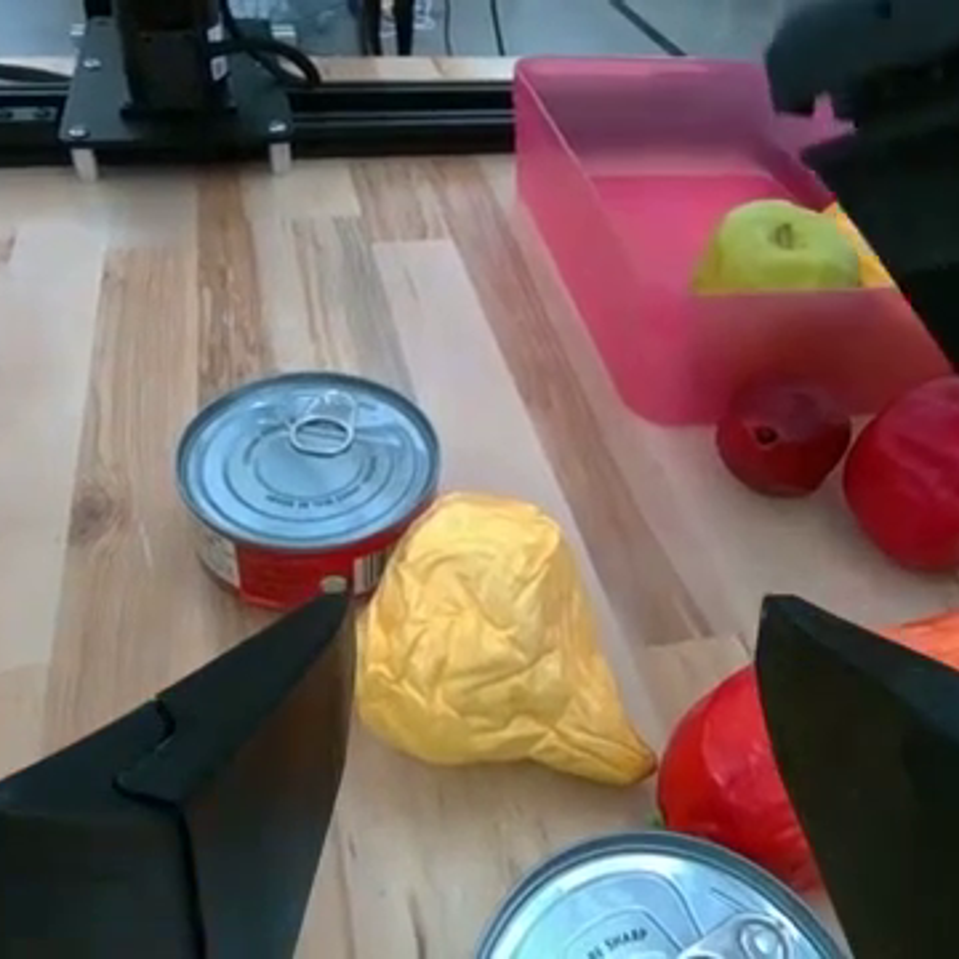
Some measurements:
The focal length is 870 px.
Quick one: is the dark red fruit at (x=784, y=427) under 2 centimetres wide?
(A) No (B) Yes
A
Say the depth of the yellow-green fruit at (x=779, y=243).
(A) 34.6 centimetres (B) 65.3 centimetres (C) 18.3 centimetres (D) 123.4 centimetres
A
